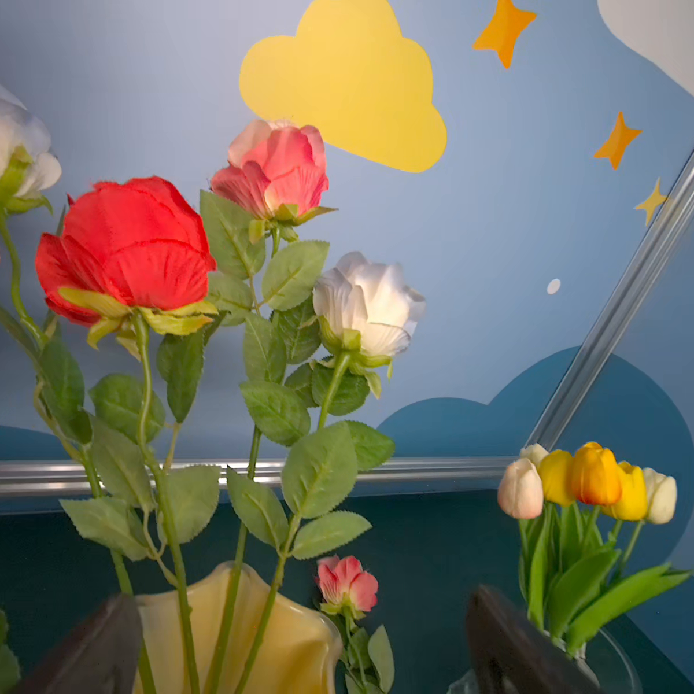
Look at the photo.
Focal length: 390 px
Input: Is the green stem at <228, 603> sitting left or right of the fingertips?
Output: left
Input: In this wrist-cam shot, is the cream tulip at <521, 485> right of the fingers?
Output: Yep.
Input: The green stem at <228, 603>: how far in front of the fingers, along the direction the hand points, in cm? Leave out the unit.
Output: 9.5
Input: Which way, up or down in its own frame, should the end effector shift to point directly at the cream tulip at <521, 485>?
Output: down
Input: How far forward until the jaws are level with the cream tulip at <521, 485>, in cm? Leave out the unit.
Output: 17.8
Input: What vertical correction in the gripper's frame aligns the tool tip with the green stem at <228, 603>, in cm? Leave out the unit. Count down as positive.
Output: 14.5
